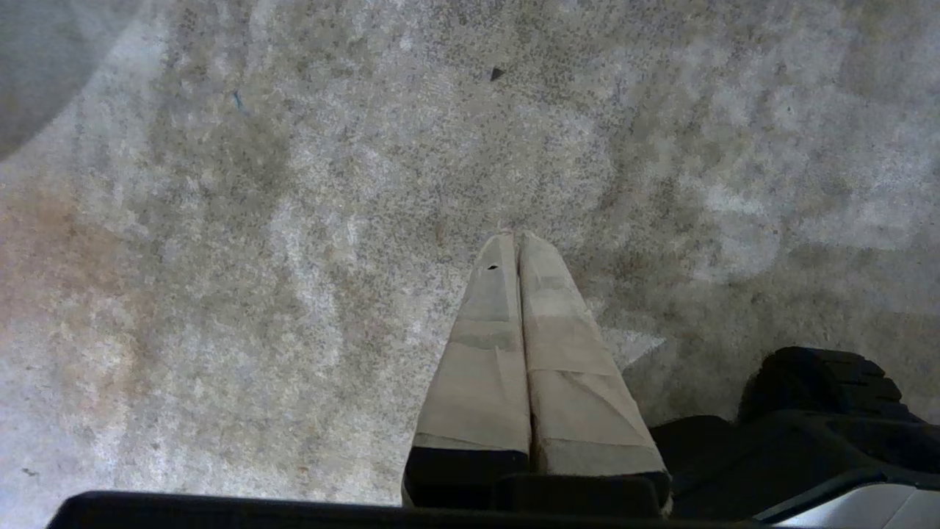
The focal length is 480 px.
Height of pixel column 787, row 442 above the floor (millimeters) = 198
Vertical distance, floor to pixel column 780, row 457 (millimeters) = 206
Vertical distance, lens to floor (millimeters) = 482
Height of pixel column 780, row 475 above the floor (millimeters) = 218
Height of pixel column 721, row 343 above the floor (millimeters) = 0
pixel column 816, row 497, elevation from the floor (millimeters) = 242
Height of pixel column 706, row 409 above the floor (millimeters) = 0
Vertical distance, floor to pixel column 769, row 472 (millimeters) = 209
